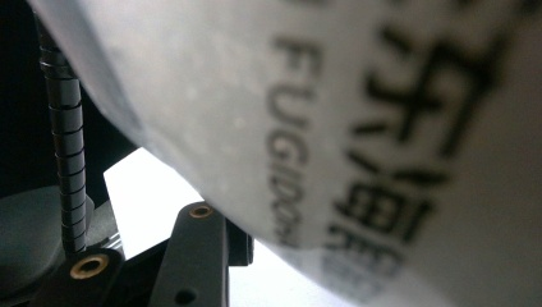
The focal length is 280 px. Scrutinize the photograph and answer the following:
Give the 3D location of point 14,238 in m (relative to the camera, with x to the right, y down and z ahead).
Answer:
(-0.160, 0.053, 0.173)

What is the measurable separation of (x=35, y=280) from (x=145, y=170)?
0.606 ft

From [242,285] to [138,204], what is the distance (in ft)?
0.531

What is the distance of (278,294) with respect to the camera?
0.191 metres

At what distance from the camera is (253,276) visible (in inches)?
8.05

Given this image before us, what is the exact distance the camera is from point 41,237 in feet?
0.577

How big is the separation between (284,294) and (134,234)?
16.9 cm

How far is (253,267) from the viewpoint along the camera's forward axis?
20.9 cm

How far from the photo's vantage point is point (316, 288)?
184 mm

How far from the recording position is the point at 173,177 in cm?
30.8

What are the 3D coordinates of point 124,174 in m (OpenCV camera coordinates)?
(-0.179, 0.025, 0.341)

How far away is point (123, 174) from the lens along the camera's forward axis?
13.44 inches

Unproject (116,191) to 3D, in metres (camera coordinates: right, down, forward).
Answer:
(-0.181, 0.044, 0.327)

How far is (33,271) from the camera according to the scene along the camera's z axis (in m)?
0.159

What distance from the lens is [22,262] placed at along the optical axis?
0.531 feet

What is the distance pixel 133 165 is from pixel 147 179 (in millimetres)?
42
